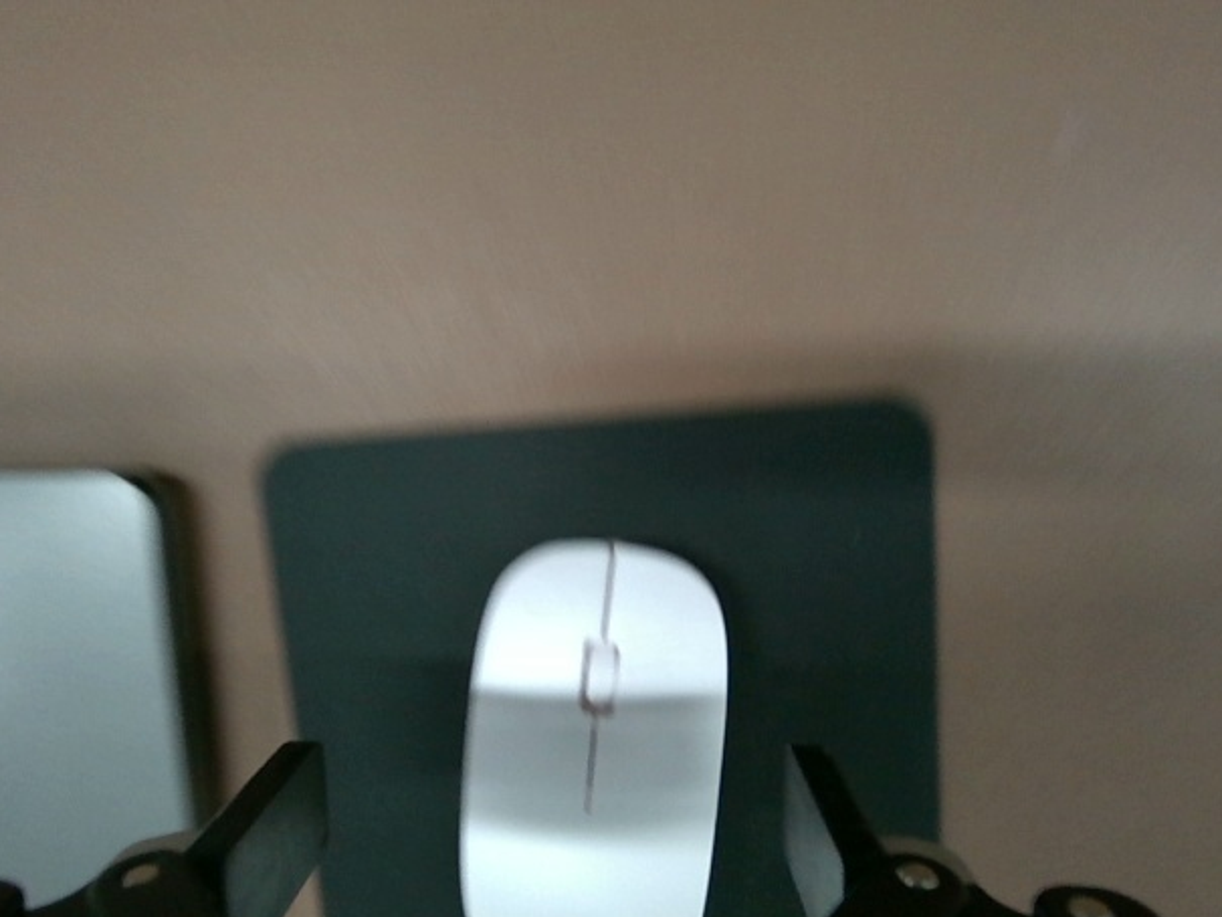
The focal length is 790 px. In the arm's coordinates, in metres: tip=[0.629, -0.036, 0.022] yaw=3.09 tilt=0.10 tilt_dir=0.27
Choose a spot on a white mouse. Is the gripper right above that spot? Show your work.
White mouse: at (600, 667)
Spot straight below the gripper: (561, 768)
Offset right in the image ≈ 0.009 m
Offset up in the image ≈ 0.022 m
Image right, in the arm's axes = (cos(yaw), sin(yaw)) = (cos(3.09), sin(3.09)) = (-0.999, 0.052)
Image up, in the arm's axes = (-sin(yaw), cos(yaw)) = (-0.052, -0.999)
Move = offset right * image right + offset up * image up = 0.009 * (-0.999, 0.052) + 0.022 * (-0.052, -0.999) = (-0.010, -0.022) m
Target = tip + move = (0.629, -0.036) + (-0.010, -0.022) = (0.619, -0.058) m
Length of the move = sqrt((-0.010)^2 + (-0.022)^2) = 0.024 m
Lined up (within 0.02 m)? 0.024 >= 0.02, so no
